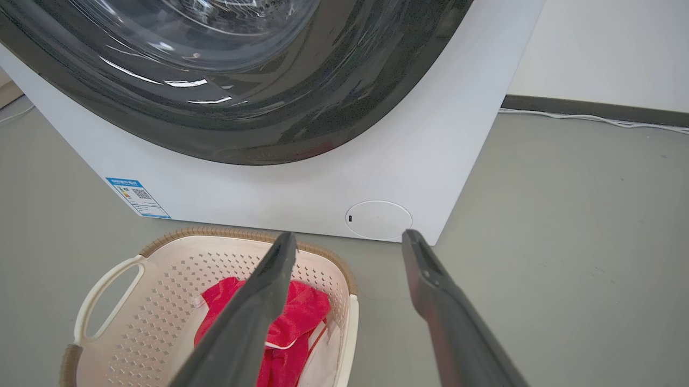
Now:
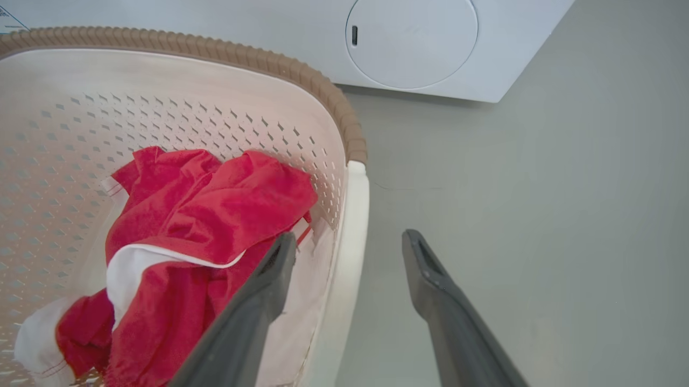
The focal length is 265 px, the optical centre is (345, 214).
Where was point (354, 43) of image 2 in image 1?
[350, 221]
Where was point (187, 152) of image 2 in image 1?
hidden
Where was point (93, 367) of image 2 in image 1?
out of view
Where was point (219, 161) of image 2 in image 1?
hidden
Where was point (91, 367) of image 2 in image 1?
out of view
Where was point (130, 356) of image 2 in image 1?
out of view
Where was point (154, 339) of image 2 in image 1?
out of view
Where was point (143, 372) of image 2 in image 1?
out of view
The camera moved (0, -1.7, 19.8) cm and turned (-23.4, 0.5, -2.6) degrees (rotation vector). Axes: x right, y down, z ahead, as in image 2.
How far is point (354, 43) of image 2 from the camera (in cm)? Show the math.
Match in image 1: (350, 221)
Lens distortion: small
Corrected for the turn = (350, 221) rotated by (23.4, -0.5, 2.6) degrees = (350, 108)
Disparity in y = 108 - 43 = 65 px
Pixels from centre = 108 - 214 = -106 px
Depth = (focal length · move down - pixels from centre · move ahead) / disparity = (265 · (-1.7) - (-106) · 19.8) / 65 = (-450.5 - (-2098.8)) / 65 = 1648.3 / 65 = 25.4 cm
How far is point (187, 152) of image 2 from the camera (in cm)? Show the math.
Match in image 1: hidden, so can't triangulate
Depth ≈ 24.1 cm
